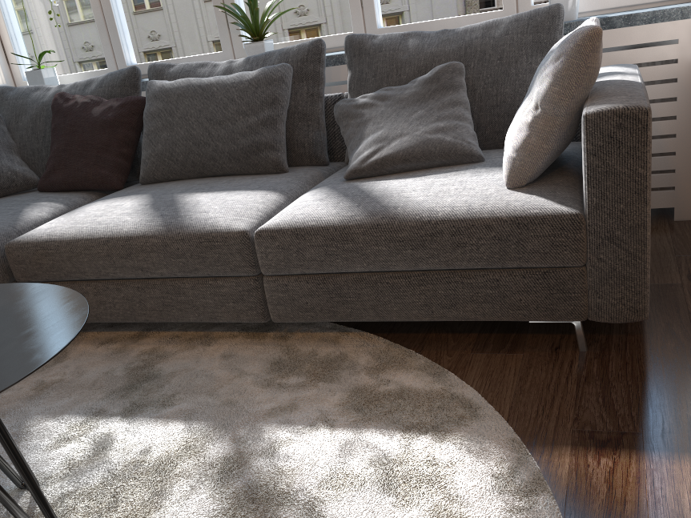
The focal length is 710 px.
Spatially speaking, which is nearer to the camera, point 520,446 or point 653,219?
point 520,446

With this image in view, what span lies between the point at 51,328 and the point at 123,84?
2047mm

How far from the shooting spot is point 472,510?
4.44 feet

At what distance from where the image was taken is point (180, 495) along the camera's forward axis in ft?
5.12

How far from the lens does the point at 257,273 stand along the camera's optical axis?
2.18 metres

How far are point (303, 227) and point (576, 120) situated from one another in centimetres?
82

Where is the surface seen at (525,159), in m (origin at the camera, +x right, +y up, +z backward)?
(0.50, 0.28, -1.98)

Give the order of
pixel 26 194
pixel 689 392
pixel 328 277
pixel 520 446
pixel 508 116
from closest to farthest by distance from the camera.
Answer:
pixel 520 446
pixel 689 392
pixel 328 277
pixel 508 116
pixel 26 194

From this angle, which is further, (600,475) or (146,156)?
(146,156)

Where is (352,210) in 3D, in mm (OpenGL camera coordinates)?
(21, 139, -2079)

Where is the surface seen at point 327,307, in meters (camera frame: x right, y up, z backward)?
(-0.05, -0.14, -2.12)

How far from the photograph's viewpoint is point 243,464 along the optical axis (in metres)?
1.64

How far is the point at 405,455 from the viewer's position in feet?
5.14

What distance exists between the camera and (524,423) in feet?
5.36

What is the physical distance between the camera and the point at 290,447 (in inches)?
65.9

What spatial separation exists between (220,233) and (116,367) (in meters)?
0.57

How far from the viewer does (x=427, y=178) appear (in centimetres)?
225

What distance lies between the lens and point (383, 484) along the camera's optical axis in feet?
4.85

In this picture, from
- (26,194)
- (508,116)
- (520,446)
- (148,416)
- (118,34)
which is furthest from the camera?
(118,34)

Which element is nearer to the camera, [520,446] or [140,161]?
[520,446]

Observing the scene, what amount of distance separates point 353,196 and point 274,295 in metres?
0.39

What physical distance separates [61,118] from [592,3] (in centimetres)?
229

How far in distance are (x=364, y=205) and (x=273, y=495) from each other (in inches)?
36.2
